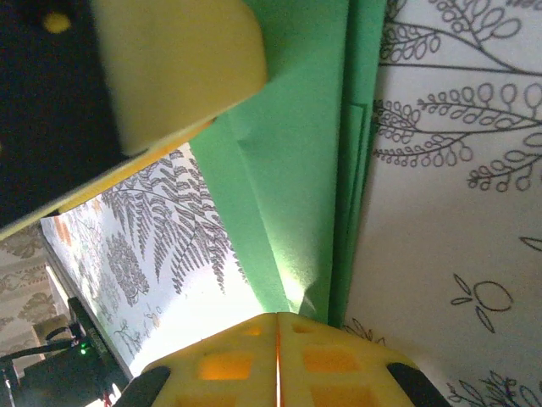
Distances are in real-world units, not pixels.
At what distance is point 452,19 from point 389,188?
0.101 feet

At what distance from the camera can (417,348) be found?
71 mm

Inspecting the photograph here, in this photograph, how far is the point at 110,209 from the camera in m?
0.214

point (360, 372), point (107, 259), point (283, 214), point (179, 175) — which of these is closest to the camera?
point (360, 372)

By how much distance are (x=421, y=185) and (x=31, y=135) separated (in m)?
0.061

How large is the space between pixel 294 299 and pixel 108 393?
33.6 cm

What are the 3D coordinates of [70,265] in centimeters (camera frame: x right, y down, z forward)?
(-24.0, 7.4, 38.7)

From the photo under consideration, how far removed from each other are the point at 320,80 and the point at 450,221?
37 millimetres

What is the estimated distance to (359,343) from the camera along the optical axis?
7.1 cm

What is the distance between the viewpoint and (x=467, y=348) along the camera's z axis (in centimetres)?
6.3

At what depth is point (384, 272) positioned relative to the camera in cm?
7.3

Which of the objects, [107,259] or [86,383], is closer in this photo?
[107,259]

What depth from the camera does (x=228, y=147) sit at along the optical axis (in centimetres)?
9.3

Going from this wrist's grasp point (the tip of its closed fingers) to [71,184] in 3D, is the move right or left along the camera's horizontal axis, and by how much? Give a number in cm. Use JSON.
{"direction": "left", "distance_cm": 2.5}

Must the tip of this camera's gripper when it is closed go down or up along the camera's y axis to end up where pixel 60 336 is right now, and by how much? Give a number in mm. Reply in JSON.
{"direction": "down", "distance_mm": 139}

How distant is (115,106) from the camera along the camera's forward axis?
39 mm

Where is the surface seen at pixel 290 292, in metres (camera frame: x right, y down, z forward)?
(0.005, 0.025, 0.091)

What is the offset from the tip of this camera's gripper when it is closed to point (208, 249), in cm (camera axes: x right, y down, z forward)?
(-2.7, -1.7, 3.6)

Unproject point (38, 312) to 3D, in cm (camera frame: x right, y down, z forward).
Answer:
(-42.8, 19.9, 59.5)

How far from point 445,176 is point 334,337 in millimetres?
41

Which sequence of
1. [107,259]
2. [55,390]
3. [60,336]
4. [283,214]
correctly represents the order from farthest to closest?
[60,336], [55,390], [107,259], [283,214]

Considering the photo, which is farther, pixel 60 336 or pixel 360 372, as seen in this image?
pixel 60 336

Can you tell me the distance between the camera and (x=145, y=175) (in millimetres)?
159

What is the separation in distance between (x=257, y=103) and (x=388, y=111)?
0.096ft

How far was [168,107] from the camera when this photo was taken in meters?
0.044

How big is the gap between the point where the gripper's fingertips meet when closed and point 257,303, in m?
0.021

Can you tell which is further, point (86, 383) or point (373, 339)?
point (86, 383)
